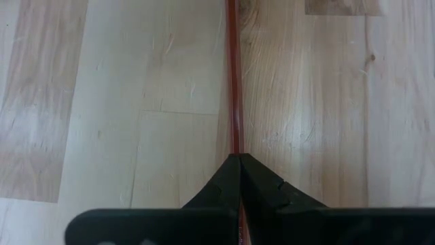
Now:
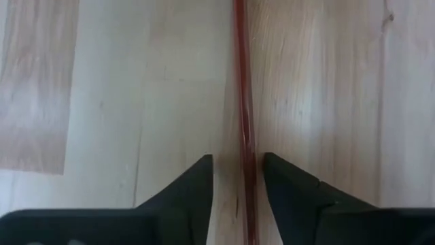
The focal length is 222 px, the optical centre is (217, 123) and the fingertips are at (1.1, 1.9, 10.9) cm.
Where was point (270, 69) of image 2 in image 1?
[261, 102]
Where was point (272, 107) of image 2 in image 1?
[264, 138]
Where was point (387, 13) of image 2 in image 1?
[369, 53]
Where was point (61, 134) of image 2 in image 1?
[58, 162]
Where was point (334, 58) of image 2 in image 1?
[321, 93]
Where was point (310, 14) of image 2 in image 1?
[299, 53]
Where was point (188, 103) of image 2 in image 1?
[182, 135]
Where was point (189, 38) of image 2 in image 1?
[185, 74]
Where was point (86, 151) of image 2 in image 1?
[81, 180]
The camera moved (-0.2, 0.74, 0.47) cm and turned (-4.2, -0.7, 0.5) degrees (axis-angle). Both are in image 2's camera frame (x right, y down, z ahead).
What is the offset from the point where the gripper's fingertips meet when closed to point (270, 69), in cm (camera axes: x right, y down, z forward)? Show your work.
Same point in image 1: (261, 102)
Lens distortion: small
Corrected for the turn = (261, 102) rotated by (4.2, 0.7, -0.5) degrees = (264, 85)
Shift in y = 85 - 69 = 16 px
Pixels from centre = 85 - 123 = -38 px
Depth = (focal length * move down - pixels from centre * move ahead) / shift = (222 * 0.74 - (-38) * 0.47) / 16 = (164.28 - (-17.86)) / 16 = 182.14 / 16 = 11.4 cm
Right of the camera = (x - centre x) * depth / focal length = (270 - 217) * 11.4 / 222 = 2.7 cm
Down from the camera = (y - centre y) * depth / focal length = (69 - 123) * 11.4 / 222 = -2.8 cm
Offset = (right, down, depth) - fingertips = (2.7, -2.8, 11.4) - (1.1, 1.9, 10.9) = (1.6, -4.7, 0.5) cm
Between the fingers? no
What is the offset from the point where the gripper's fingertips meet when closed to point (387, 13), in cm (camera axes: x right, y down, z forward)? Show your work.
Same point in image 1: (369, 53)
Lens distortion: small
Corrected for the turn = (369, 53) rotated by (4.2, 0.7, -0.5) degrees = (376, 33)
Shift in y = 33 - 13 = 20 px
Pixels from centre = 33 - 123 = -90 px
Depth = (focal length * move down - pixels from centre * move ahead) / shift = (222 * 0.74 - (-90) * 0.47) / 20 = (164.28 - (-42.3)) / 20 = 206.58 / 20 = 10.3 cm
Right of the camera = (x - centre x) * depth / focal length = (387 - 217) * 10.3 / 222 = 7.9 cm
Down from the camera = (y - centre y) * depth / focal length = (13 - 123) * 10.3 / 222 = -5.1 cm
Offset = (right, down, depth) - fingertips = (7.9, -5.1, 10.3) - (1.1, 1.9, 10.9) = (6.8, -7.0, -0.6) cm
Between the fingers? no
